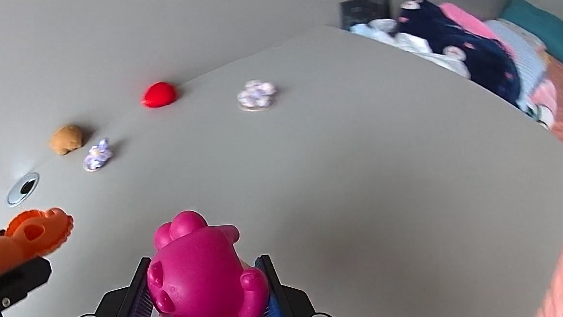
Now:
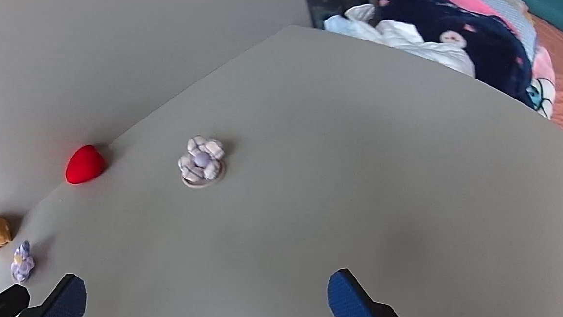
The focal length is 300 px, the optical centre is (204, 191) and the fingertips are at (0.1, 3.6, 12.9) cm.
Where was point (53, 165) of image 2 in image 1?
[132, 93]
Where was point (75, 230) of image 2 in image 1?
[150, 135]
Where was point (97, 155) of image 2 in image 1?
[170, 89]
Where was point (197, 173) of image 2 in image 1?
[253, 102]
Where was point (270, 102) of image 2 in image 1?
[307, 70]
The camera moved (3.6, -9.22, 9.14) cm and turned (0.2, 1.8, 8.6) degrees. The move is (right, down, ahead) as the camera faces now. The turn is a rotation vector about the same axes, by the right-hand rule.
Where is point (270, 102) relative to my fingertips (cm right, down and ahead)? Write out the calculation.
Same point in image 1: (307, 70)
Lens distortion: too large to triangulate
Estimated depth ≈ 27.5 cm
Right of the camera ≈ 6.3 cm
Down from the camera ≈ -8.5 cm
Offset = (right, down, depth) − fingertips = (6.3, -8.5, 27.5) − (0.1, 3.6, 12.9) = (6.2, -12.1, 14.6) cm
Between the fingers? no
